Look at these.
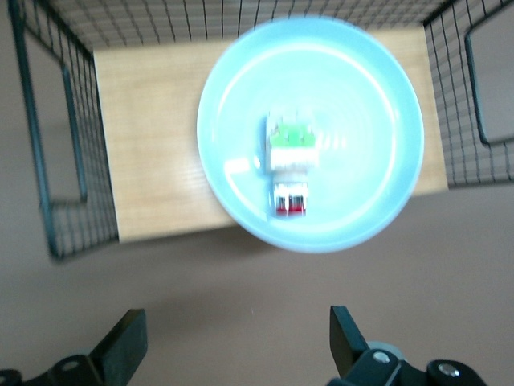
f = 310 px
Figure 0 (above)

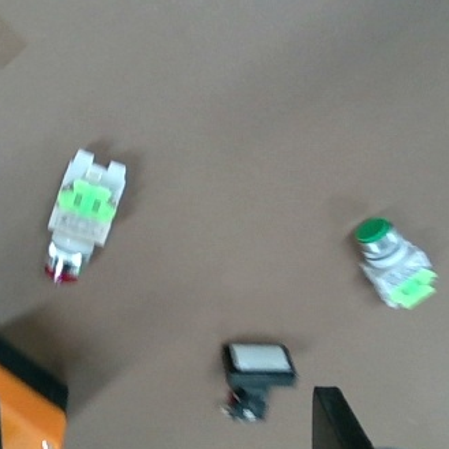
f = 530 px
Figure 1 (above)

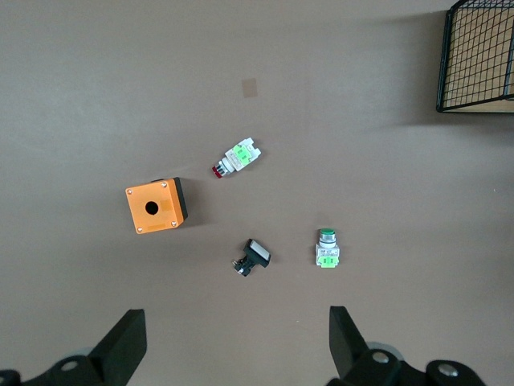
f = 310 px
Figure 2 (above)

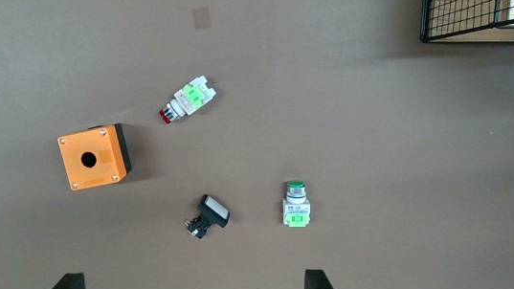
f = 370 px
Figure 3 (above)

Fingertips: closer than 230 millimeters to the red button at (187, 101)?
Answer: No.
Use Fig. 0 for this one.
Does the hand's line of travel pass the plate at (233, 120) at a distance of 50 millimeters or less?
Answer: No.
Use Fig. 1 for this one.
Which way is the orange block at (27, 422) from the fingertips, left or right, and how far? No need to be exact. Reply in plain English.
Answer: 91 millimeters left, approximately.
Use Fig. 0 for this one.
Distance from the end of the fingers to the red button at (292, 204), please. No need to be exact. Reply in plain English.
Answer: Around 95 millimeters, I'd say.
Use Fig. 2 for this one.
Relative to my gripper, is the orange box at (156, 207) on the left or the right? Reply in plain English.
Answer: From what I can see, left.
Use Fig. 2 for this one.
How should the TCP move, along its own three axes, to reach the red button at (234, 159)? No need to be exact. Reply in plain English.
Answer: That's 32 millimeters left, 92 millimeters up and 362 millimeters forward.
